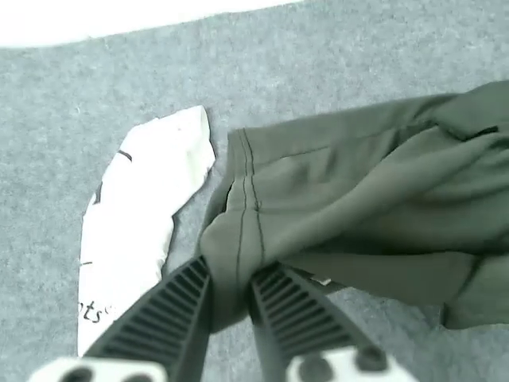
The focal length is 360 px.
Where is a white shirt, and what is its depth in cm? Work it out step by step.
Pixel: (144, 214)
Edges: (77, 343), (185, 109)
Apparent size = sqrt((185 - 77)^2 + (343 - 109)^2) = 258 px
Physical size ≈ 23.8 cm
Distance from the camera = focal length * physical size / apparent size = 360 * 23.8 / 258 = 33.2 cm
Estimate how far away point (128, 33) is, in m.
0.465
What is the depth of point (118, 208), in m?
0.350
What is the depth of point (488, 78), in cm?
35.8
